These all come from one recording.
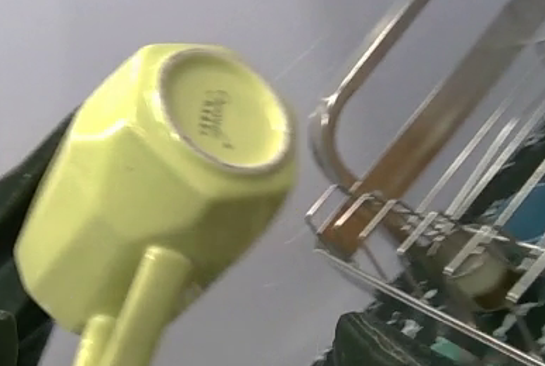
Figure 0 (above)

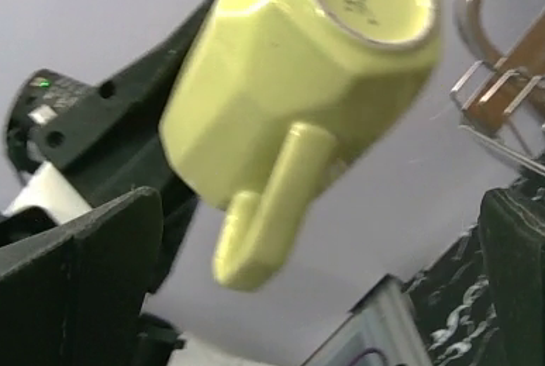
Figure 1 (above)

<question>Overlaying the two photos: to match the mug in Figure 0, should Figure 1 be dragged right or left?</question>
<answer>left</answer>
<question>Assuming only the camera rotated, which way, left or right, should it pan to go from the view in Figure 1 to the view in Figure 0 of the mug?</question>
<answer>right</answer>
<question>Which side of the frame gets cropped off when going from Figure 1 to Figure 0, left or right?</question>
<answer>left</answer>
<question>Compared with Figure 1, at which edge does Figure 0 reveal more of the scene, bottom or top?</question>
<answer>top</answer>
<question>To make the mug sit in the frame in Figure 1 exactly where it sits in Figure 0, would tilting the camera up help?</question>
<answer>yes</answer>
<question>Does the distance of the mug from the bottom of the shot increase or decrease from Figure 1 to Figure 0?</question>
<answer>decrease</answer>
